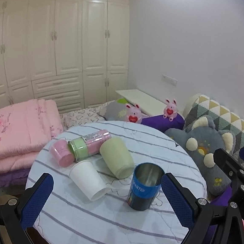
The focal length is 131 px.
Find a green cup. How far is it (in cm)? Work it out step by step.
Position in the image: (117, 157)
Edges: (107, 140), (128, 176)
Apparent span = √((128 - 107)² + (176 - 140)²) = 42 px
Real span ≈ 12.1 cm
Depth = focal length × real span / apparent span = 131 × 12.1 / 42 = 37.7 cm
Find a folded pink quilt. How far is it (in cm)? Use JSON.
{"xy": [10, 134], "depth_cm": 77.4}
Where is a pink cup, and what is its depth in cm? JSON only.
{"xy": [61, 152], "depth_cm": 36.3}
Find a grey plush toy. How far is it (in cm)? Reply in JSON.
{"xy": [204, 149], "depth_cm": 67.3}
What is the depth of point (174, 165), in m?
0.39
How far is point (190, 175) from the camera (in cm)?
34.2
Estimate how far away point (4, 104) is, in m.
1.52
